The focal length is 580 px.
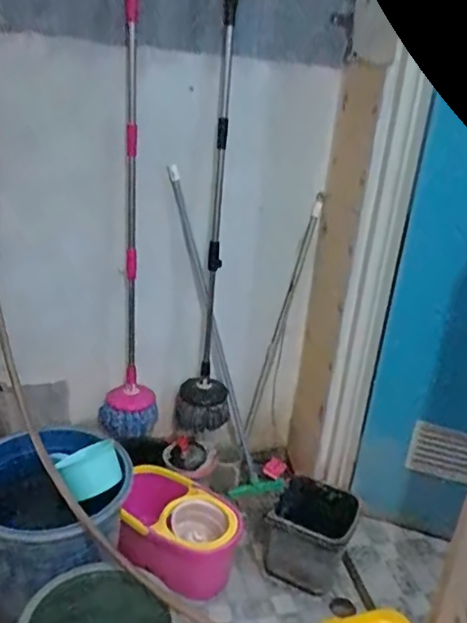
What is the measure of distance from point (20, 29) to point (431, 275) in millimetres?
1423

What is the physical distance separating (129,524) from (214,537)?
25.7cm

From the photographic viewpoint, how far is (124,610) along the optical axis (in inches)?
51.97

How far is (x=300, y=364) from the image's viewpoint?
222.6 centimetres

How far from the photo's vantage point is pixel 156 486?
1829 mm

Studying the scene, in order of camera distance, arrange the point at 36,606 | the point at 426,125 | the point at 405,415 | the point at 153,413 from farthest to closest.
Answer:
1. the point at 153,413
2. the point at 405,415
3. the point at 426,125
4. the point at 36,606

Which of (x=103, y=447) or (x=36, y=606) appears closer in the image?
(x=36, y=606)

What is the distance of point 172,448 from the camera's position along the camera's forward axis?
2014mm

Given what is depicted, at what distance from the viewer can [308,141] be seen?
1857 mm

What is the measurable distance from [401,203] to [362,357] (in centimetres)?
51.2

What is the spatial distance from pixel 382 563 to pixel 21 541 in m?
1.104

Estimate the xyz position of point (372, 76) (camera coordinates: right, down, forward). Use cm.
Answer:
(37.7, -64.0, 158.2)

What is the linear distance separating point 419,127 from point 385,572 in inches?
52.09

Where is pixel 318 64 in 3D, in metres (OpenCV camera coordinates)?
(0.257, -0.743, 1.749)

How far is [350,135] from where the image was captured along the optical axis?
168.9cm

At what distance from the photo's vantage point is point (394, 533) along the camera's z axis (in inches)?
74.74

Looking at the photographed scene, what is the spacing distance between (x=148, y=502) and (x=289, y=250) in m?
0.951

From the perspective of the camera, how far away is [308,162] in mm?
1880

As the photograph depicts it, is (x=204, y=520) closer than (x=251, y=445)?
Yes

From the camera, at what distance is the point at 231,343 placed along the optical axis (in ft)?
6.821

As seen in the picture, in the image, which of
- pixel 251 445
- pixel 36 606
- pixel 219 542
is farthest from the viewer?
pixel 251 445

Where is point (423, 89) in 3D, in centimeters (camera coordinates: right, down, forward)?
(48.7, -56.9, 149.2)

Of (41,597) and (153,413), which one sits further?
(153,413)
